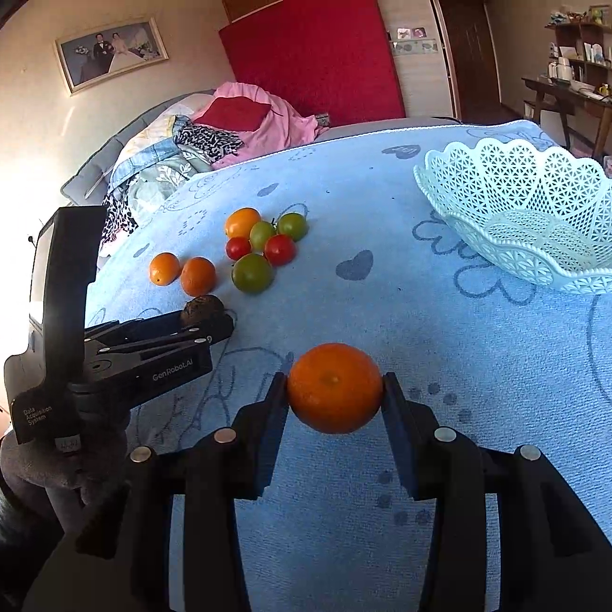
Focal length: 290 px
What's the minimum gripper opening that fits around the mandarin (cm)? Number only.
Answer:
3.8
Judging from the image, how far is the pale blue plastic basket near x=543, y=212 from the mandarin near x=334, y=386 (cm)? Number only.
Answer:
26.3
